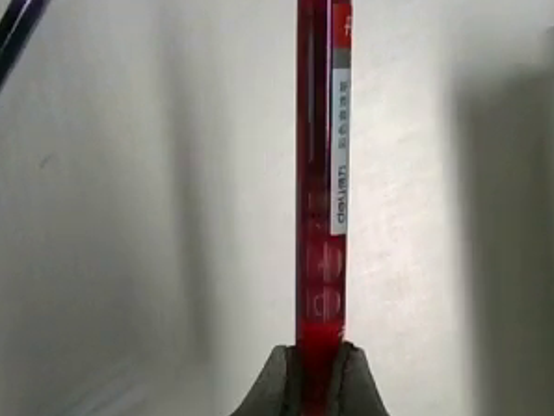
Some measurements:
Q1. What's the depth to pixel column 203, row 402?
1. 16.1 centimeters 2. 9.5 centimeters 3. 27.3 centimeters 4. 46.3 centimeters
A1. 3. 27.3 centimeters

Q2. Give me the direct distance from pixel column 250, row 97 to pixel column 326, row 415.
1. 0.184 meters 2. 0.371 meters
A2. 1. 0.184 meters

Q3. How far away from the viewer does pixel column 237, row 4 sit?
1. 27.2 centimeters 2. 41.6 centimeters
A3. 1. 27.2 centimeters

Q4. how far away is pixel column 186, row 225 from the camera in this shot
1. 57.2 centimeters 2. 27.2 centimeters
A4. 2. 27.2 centimeters

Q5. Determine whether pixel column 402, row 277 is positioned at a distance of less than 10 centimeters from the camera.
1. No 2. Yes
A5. 1. No

